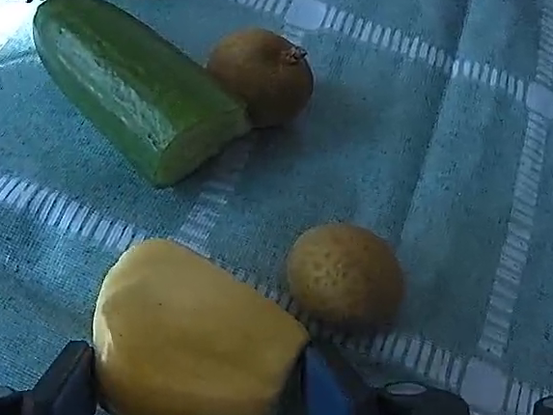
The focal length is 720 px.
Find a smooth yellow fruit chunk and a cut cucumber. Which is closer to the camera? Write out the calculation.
Smooth yellow fruit chunk: at (196, 353), depth ~ 13.5 cm
Cut cucumber: at (169, 119), depth ~ 18.4 cm
Depths: 13.5 < 18.4
Closer: smooth yellow fruit chunk
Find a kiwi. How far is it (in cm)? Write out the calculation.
Pixel: (255, 66)
Opposite edges: (233, 33), (298, 112)
Span in pixels = sqrt((298 - 233)**2 + (112 - 33)**2) = 102 px
True span ~ 2.9 cm
Distance = focal length * true span / span in pixels = 720 * 2.9 / 102 = 20.5 cm
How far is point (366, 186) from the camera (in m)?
0.208
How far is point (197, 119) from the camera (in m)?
0.182
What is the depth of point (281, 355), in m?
0.136
